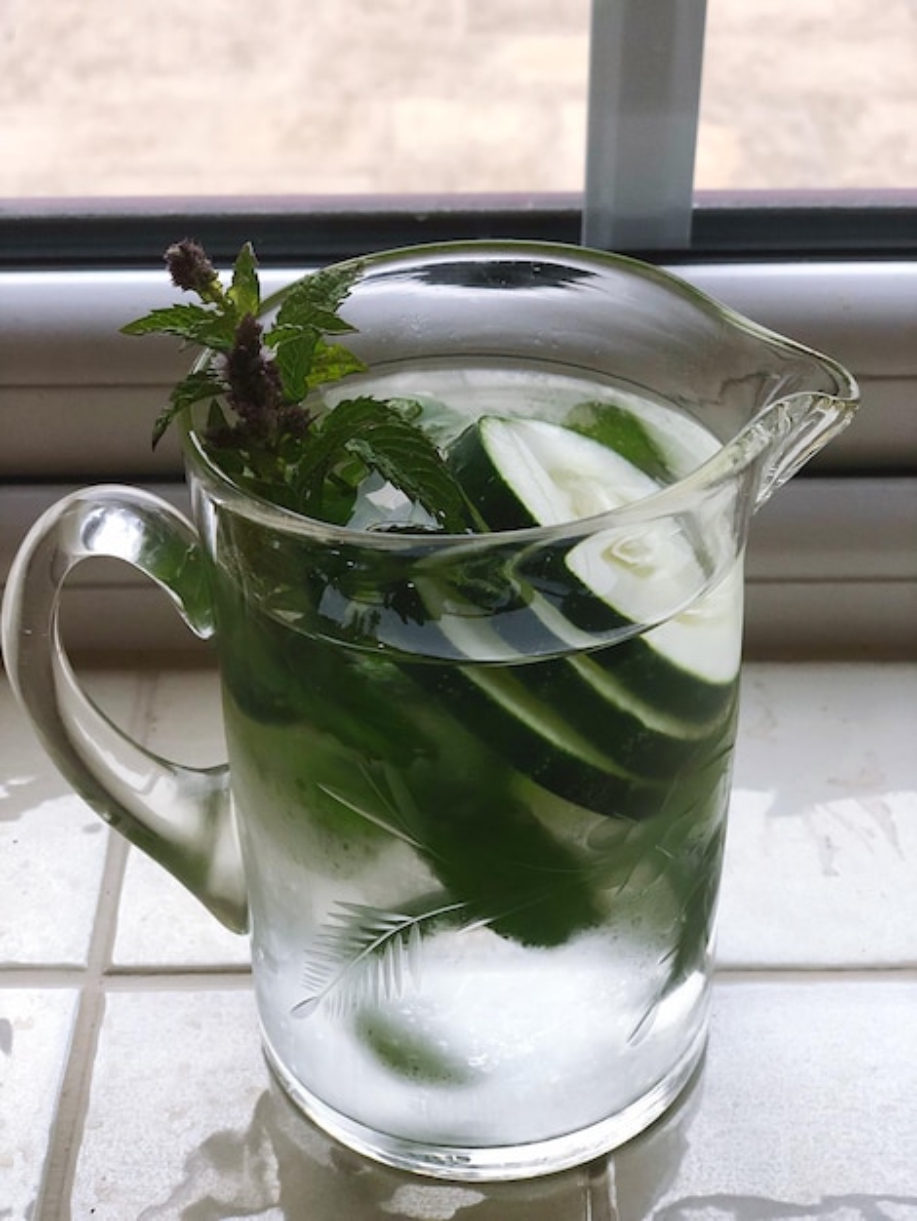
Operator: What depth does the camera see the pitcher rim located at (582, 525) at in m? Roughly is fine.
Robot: 0.50 metres from the camera.
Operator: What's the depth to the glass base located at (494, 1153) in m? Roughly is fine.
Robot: The depth is 0.58 metres.
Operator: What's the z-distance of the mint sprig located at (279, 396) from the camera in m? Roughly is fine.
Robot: About 0.51 metres from the camera.
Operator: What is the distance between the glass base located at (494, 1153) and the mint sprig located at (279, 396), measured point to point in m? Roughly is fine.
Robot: 0.18 metres
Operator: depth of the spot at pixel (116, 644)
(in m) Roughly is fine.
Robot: Maybe 0.76 metres.
